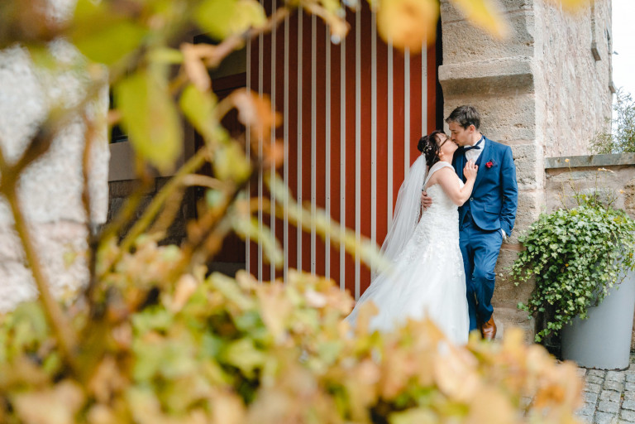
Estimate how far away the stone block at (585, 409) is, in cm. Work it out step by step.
Edge pixels: (578, 410), (595, 410)
Physical size ≈ 10.2 cm
Size in pixels = 595 - 578 = 17 px
Focal length ≈ 460 px
Depth = focal length × physical size / size in pixels = 460 × 10.2 / 17 = 276.0 cm
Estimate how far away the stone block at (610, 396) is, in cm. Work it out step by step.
Edge pixels: (600, 395), (621, 397)
Physical size ≈ 13.6 cm
Size in pixels = √((621 - 600)² + (397 - 395)²) = 21 px
Depth = focal length × physical size / size in pixels = 460 × 13.6 / 21 = 297.9 cm
